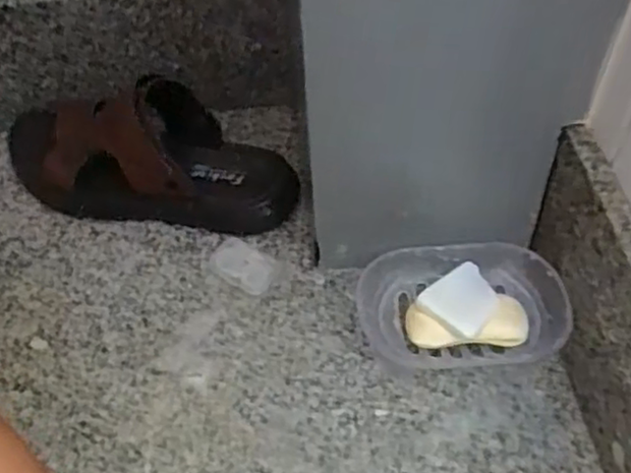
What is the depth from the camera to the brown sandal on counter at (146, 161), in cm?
64.6
